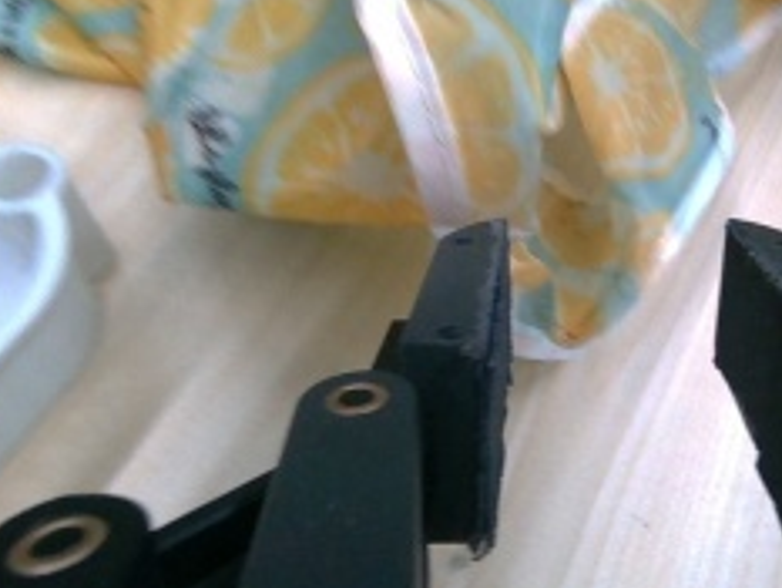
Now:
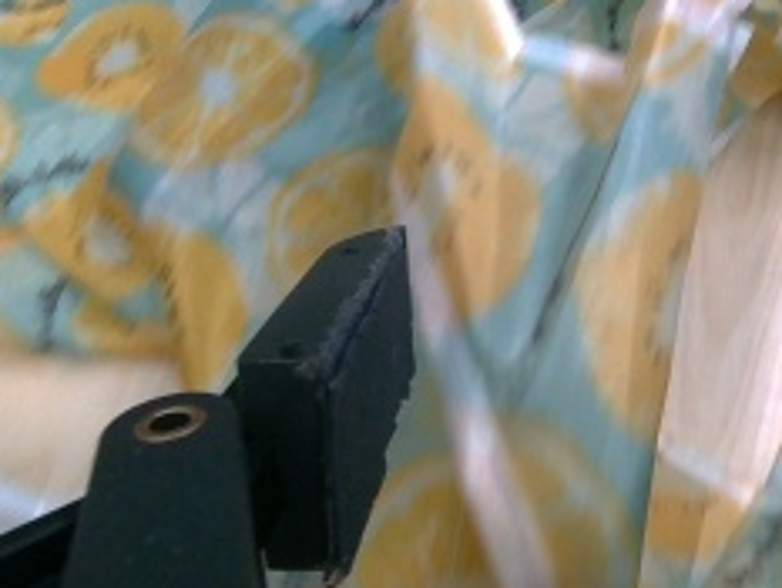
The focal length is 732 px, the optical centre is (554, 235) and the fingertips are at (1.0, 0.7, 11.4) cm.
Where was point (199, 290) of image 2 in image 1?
out of view
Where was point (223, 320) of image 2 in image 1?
[193, 8]
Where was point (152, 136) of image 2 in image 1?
out of view
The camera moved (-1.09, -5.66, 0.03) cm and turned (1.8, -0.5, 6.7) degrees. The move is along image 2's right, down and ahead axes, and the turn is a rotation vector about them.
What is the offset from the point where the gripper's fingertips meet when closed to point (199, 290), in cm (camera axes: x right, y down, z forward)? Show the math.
Same point in image 1: out of view, so can't triangulate
Depth ≈ 18.9 cm
Right of the camera = (x - centre x) · depth / focal length = (199 - 554) · 18.9 / 732 = -9.2 cm
Down from the camera = (y - centre y) · depth / focal length = (290 - 235) · 18.9 / 732 = 1.4 cm
From the fingertips = (right, down, depth) - fingertips = (-9.2, 1.4, 18.9) - (1.0, 0.7, 11.4) = (-10.2, 0.7, 7.5) cm
Is that point where the fingertips would close? no
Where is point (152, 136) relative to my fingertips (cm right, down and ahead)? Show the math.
Same point in image 1: out of view, so can't triangulate
Depth ≈ 20.2 cm
Right of the camera = (x - centre x) · depth / focal length = (152 - 554) · 20.2 / 732 = -11.1 cm
Down from the camera = (y - centre y) · depth / focal length = (136 - 235) · 20.2 / 732 = -2.7 cm
From the fingertips = (right, down, depth) - fingertips = (-11.1, -2.7, 20.2) - (1.0, 0.7, 11.4) = (-12.1, -3.4, 8.8) cm
Is that point where the fingertips would close? no
